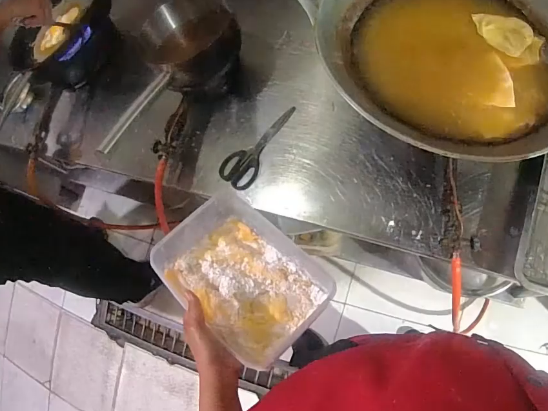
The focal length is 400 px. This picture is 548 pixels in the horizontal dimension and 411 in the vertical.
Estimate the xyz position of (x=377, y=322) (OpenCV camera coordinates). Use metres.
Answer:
(0.340, 0.392, 1.260)

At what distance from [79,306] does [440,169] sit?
153.5cm

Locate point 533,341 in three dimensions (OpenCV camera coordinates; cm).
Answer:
(90.1, 47.4, 112.7)

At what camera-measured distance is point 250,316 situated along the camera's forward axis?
1.793 feet

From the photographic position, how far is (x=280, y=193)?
779 mm

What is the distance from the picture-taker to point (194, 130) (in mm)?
854

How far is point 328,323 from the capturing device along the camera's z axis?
50.95 inches

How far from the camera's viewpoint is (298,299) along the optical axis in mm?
560

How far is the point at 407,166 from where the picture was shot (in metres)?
0.720

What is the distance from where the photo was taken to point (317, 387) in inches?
10.42

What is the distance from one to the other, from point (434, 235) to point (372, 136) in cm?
23.0

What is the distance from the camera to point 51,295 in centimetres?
160.2

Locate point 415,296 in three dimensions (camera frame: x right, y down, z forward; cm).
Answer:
(48.0, 31.0, 127.6)

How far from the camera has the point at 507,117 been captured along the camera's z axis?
518 mm

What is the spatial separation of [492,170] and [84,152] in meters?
0.966
